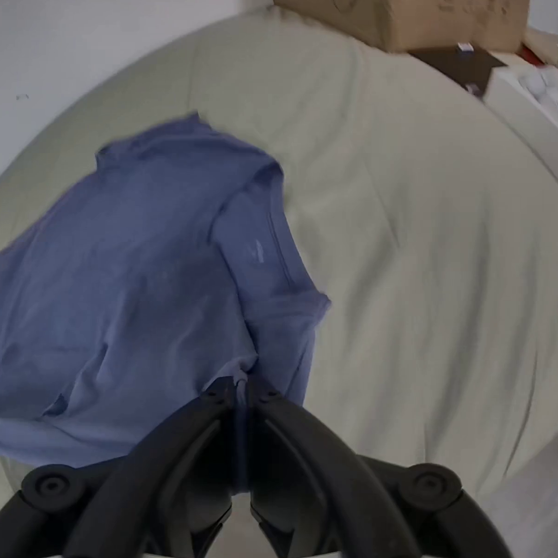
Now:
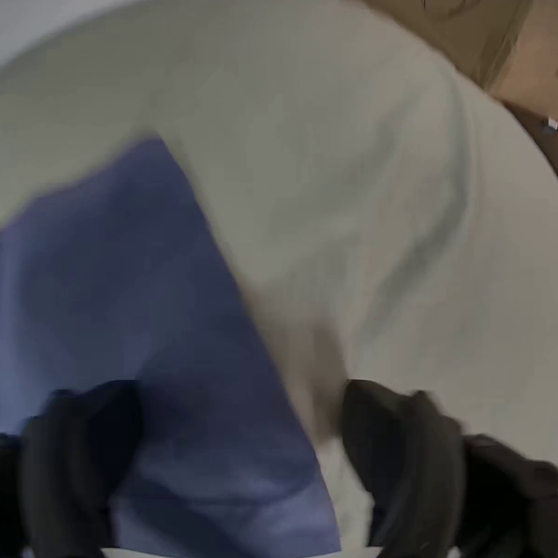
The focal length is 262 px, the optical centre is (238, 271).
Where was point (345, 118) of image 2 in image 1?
[281, 105]
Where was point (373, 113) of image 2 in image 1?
[295, 98]
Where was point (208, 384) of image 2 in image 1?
[239, 198]
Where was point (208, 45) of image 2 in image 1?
[211, 91]
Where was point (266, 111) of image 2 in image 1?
[246, 114]
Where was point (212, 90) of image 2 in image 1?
[220, 113]
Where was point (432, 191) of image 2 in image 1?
[325, 118]
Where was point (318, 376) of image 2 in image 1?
[279, 185]
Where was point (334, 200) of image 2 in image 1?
[277, 136]
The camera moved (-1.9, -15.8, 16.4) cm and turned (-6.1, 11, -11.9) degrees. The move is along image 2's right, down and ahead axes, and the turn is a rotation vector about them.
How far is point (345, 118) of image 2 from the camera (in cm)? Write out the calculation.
Same point in image 1: (281, 105)
Lens distortion: too large to triangulate
Depth by eye ≈ 14.9 cm
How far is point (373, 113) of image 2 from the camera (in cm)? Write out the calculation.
Same point in image 1: (295, 98)
Lens distortion: too large to triangulate
Depth by eye ≈ 15.1 cm
